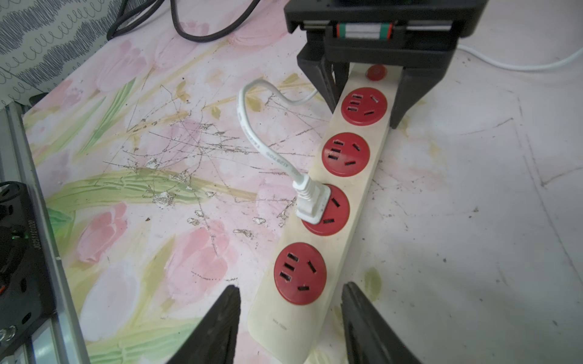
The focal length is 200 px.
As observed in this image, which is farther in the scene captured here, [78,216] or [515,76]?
[78,216]

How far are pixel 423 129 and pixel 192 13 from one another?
40.8cm

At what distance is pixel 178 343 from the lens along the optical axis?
0.178 m

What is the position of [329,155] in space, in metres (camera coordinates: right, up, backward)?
(0.034, 0.018, -0.169)

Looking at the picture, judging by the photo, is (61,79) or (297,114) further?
(61,79)

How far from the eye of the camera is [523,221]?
152mm

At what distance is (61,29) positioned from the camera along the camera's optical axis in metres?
0.387

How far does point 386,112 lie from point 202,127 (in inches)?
8.34

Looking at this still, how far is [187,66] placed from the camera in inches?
12.23

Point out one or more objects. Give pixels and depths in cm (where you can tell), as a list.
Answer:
- thin white cord (249, 131)
- flowered mat (189, 251): 20.5 cm
- power strip (343, 181): 16.0 cm

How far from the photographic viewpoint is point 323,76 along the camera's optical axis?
0.523ft

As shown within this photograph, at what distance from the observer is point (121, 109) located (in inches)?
12.24

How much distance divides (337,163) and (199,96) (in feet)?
0.728

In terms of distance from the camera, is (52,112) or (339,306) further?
(52,112)

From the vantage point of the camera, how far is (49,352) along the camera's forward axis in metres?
0.201

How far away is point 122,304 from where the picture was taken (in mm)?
202

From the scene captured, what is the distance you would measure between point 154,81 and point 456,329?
43.8 cm

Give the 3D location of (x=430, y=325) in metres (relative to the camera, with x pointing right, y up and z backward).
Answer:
(0.100, -0.096, -0.143)
